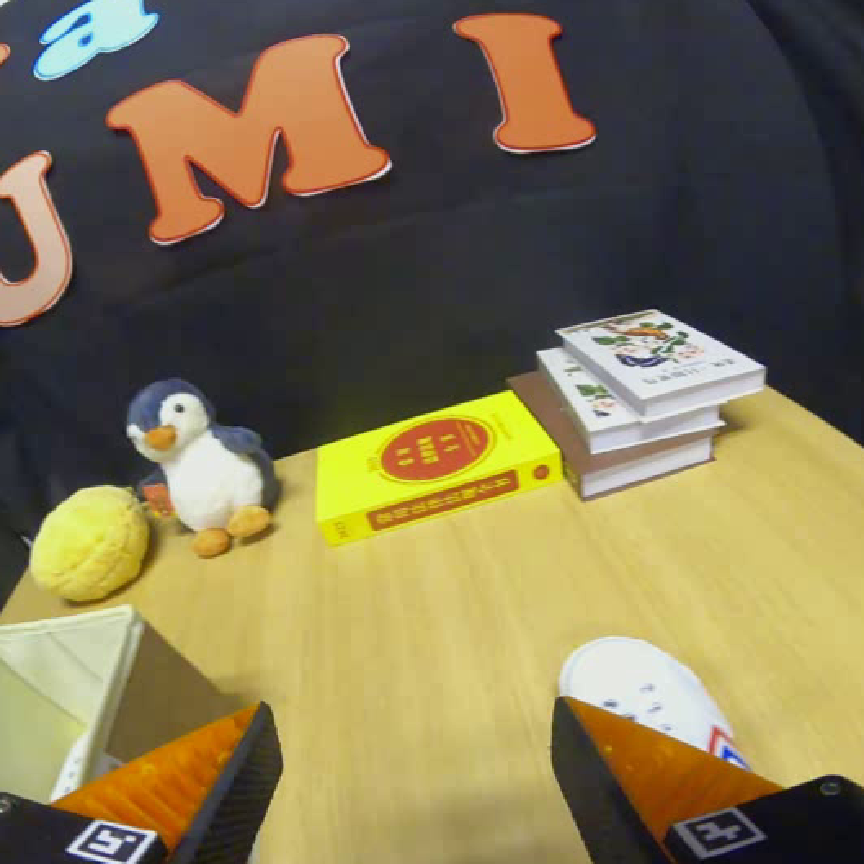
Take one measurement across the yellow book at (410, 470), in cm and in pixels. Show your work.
Actual size ≈ 26.2 cm
Opposite edges: (318, 497), (546, 433)
Apparent size = √((546 − 318)² + (497 − 433)²) = 237 px
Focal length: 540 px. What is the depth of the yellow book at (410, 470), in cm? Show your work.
Depth = focal length × actual size ÷ apparent size = 540 × 26.2 ÷ 237 = 59.7 cm
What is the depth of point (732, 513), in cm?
43.7
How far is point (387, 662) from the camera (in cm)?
41.2
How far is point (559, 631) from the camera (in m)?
0.390
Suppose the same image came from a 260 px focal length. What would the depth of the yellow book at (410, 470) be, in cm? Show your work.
Depth = focal length × actual size ÷ apparent size = 260 × 26.2 ÷ 237 = 28.7 cm
